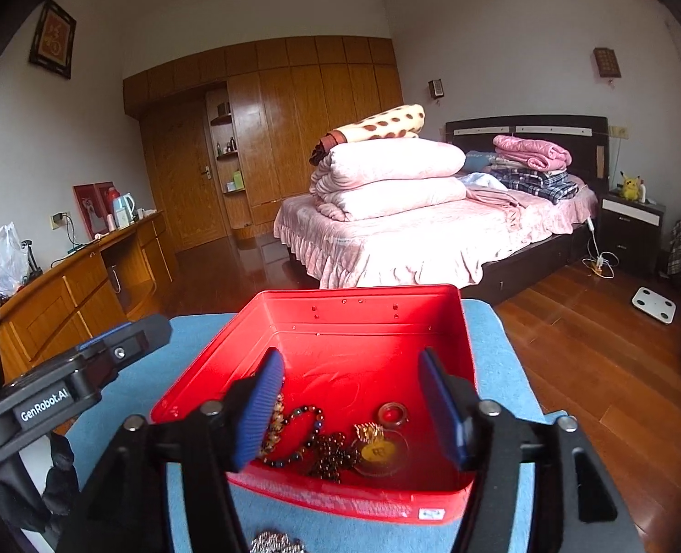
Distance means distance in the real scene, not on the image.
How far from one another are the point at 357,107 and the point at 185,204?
103.56 inches

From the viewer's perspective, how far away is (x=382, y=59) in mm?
3028

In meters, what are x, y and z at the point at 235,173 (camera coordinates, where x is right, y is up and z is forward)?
(-1.301, 1.272, 3.162)

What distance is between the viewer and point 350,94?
10.218ft

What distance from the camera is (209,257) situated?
3048 mm

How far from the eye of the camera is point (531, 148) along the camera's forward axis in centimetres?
118.1

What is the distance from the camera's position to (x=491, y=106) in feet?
6.91

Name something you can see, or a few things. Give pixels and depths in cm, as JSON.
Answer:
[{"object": "red box", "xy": [351, 324], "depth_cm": 34.8}, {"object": "gold pendant", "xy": [381, 450], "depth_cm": 19.5}]

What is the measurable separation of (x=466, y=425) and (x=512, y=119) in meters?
2.85

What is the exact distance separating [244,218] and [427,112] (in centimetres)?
272.0

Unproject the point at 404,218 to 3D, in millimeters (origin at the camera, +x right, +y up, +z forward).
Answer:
(250, 227, 1067)

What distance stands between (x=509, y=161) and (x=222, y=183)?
315.8 centimetres

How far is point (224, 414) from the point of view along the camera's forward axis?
0.07m

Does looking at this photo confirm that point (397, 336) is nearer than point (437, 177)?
Yes

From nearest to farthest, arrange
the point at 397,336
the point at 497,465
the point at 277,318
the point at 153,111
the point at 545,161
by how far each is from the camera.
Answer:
the point at 497,465, the point at 397,336, the point at 277,318, the point at 545,161, the point at 153,111

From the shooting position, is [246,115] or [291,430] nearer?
[291,430]

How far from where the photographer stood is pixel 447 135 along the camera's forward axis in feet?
9.31

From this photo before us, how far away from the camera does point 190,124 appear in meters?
3.00
